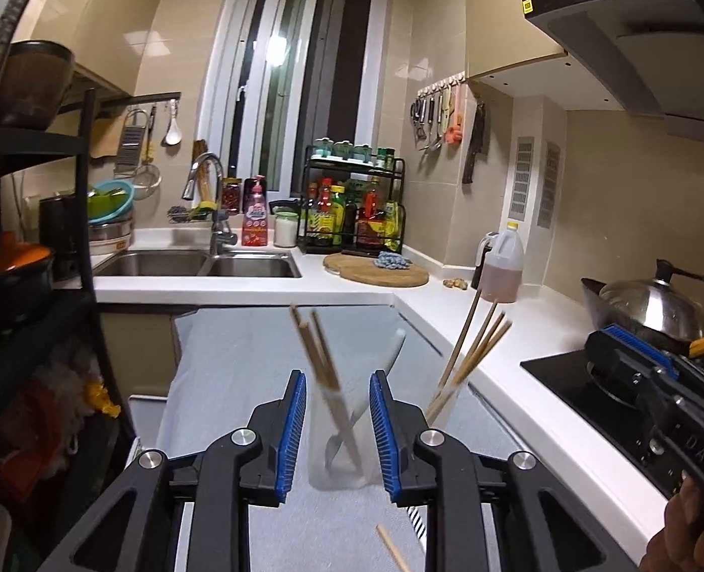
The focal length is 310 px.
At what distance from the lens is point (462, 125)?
858 mm

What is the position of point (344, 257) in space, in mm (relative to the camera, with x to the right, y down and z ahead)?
(-27, -102, 1098)

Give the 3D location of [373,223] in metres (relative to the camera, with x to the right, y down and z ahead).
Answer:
(0.084, -0.248, 1.201)

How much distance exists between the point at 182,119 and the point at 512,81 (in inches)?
48.35

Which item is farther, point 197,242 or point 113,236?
point 197,242

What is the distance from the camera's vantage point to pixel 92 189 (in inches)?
33.07

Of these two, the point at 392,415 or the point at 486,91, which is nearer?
the point at 392,415

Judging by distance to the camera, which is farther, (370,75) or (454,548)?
(370,75)

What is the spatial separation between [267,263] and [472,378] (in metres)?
0.830

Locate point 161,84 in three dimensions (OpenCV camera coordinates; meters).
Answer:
(-0.778, -0.858, 0.902)

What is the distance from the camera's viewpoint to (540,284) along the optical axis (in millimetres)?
977

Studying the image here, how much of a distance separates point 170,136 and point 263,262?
26.48 inches

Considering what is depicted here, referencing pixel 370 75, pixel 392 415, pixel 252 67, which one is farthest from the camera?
pixel 370 75

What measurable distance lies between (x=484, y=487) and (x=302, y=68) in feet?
5.032

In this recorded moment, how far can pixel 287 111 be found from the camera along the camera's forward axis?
121.0cm

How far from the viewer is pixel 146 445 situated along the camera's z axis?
2.425 feet

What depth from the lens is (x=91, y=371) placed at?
1.986ft

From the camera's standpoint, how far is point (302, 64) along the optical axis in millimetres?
1141

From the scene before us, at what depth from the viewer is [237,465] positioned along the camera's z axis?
64mm

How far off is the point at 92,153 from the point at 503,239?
159.5 cm

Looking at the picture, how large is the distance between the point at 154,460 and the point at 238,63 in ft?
5.112

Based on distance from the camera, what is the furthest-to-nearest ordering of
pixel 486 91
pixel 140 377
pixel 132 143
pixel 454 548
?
pixel 132 143
pixel 486 91
pixel 140 377
pixel 454 548

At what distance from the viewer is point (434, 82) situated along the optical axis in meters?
0.989
